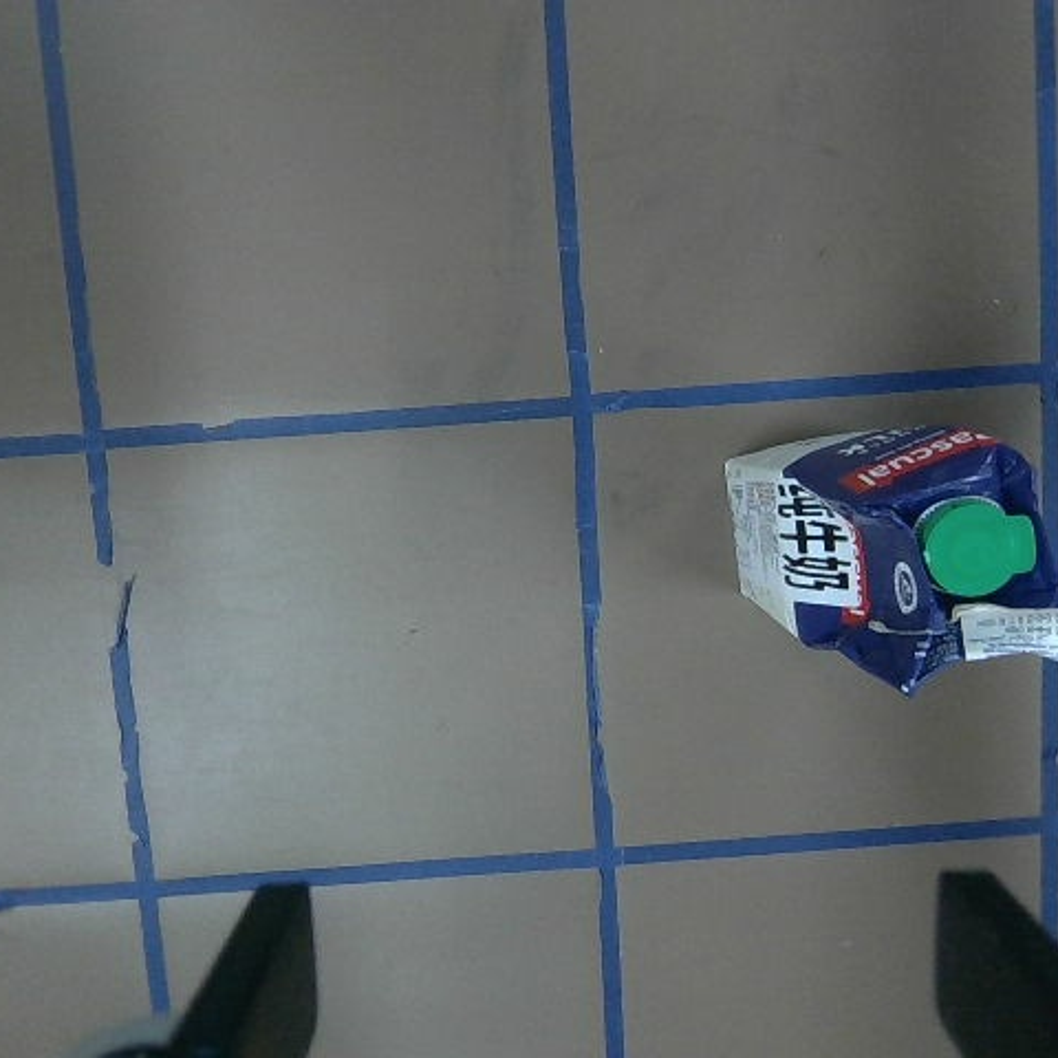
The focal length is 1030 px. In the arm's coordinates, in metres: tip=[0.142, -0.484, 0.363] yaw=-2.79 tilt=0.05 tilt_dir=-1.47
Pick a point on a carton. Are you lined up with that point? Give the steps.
Carton: at (893, 563)
Spot straight below the gripper: (559, 597)
Offset right in the picture: about 0.110 m
Offset up in the picture: about 0.032 m
Picture right, in the arm's axes = (cos(yaw), sin(yaw)) = (cos(-2.79), sin(-2.79)) = (-0.939, -0.344)
Picture up, in the arm's axes = (-sin(yaw), cos(yaw)) = (0.344, -0.939)
Move = offset right * picture right + offset up * picture up = 0.110 * (-0.939, -0.344) + 0.032 * (0.344, -0.939) = (-0.092, -0.068) m
Goal = tip + move = (0.142, -0.484) + (-0.092, -0.068) = (0.050, -0.552) m
Length of the move = sqrt((-0.092)^2 + (-0.068)^2) = 0.114 m
Lined up (within 0.02 m)? 0.114 >= 0.02, so no
